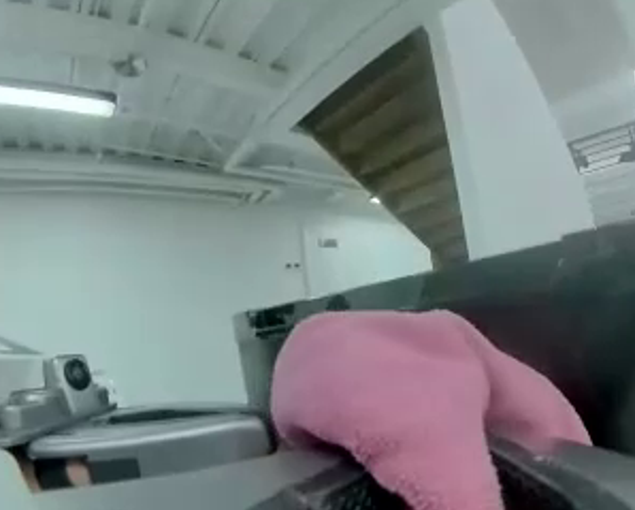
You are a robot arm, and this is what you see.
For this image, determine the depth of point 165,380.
The camera is 116.4 in from point 165,380.
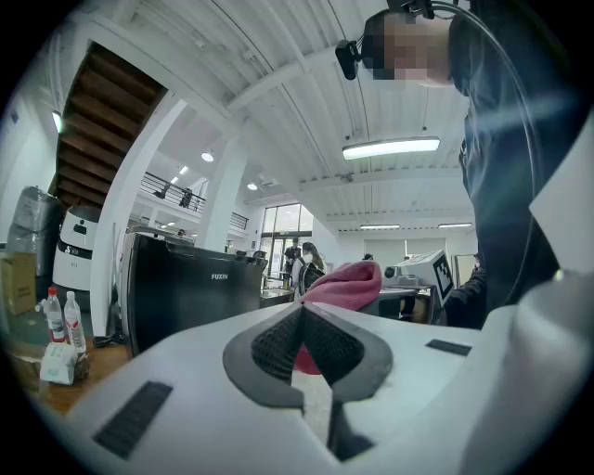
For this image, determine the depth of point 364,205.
The camera is 135.5 in from point 364,205.
